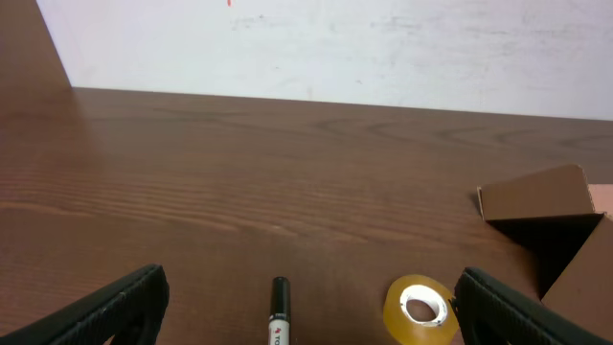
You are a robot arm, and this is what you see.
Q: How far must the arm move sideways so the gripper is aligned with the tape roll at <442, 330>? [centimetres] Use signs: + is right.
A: 9.6
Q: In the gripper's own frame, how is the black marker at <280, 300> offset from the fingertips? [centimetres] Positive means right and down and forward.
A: -2.2, 12.4, 10.4
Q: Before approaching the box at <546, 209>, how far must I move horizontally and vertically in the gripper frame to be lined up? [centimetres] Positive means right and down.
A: 19.6, 6.6
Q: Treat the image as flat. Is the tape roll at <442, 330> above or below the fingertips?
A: below
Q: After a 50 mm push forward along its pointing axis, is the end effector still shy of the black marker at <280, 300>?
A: yes
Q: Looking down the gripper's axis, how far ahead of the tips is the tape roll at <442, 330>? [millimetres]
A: 79
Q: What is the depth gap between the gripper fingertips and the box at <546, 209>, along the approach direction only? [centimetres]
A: 14.5
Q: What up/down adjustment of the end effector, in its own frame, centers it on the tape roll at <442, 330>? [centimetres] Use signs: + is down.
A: 12.6
